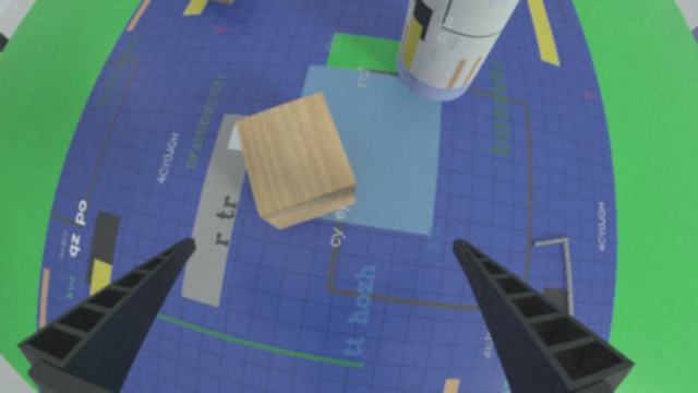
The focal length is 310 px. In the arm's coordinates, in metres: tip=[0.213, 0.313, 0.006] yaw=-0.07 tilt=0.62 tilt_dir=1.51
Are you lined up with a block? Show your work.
Block: at (296, 162)
Where the gripper would land if lowered straight down: (327, 253)
Error right in the image ~ -0.012 m
Error up in the image ~ 0.037 m
Image right, in the arm's axes = (cos(yaw), sin(yaw)) = (cos(-0.07), sin(-0.07)) = (0.998, -0.070)
Image up, in the arm's axes = (-sin(yaw), cos(yaw)) = (0.070, 0.998)
Move = error right * image right + error up * image up = -0.012 * (0.998, -0.070) + 0.037 * (0.070, 0.998) = (-0.009, 0.038) m
Target = tip + move = (0.213, 0.313) + (-0.009, 0.038) = (0.204, 0.351) m
Length of the move = sqrt((-0.009)**2 + 0.038**2) = 0.039 m
Lined up (within 0.02 m)? 0.039 >= 0.02, so no
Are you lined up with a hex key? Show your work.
Hex key: at (566, 262)
Where the gripper would land if lowered straight down: (327, 253)
Error right in the image ~ 0.148 m
Error up in the image ~ -0.013 m
Image right, in the arm's axes = (cos(yaw), sin(yaw)) = (cos(-0.07), sin(-0.07)) = (0.998, -0.070)
Image up, in the arm's axes = (-sin(yaw), cos(yaw)) = (0.070, 0.998)
Move = error right * image right + error up * image up = 0.148 * (0.998, -0.070) + (-0.013) * (0.070, 0.998) = (0.147, -0.023) m
Target = tip + move = (0.213, 0.313) + (0.147, -0.023) = (0.360, 0.290) m
Length of the move = sqrt(0.147**2 + (-0.023)**2) = 0.149 m
Lined up (within 0.02 m)? 0.149 >= 0.02, so no
